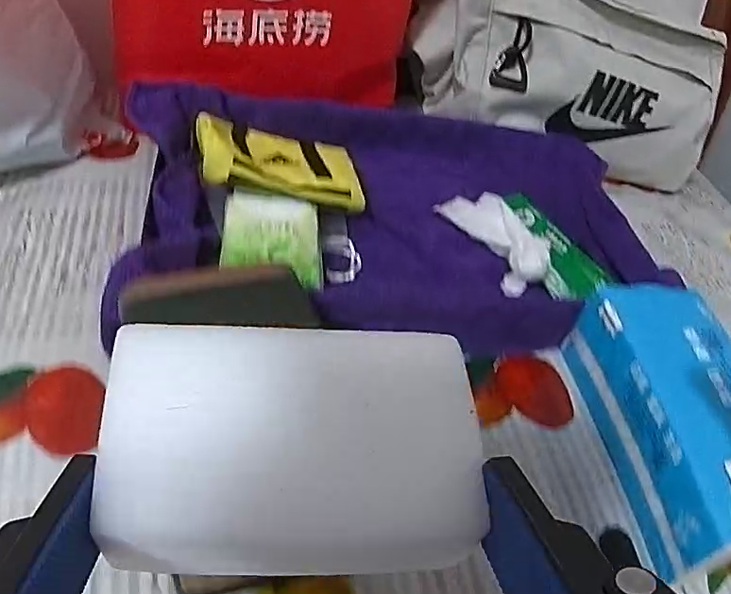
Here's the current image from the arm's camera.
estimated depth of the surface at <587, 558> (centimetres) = 8
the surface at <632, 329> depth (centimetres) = 28
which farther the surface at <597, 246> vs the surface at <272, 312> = surface at <597, 246>
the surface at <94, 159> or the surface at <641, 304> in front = surface at <641, 304>
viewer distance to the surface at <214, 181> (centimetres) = 32
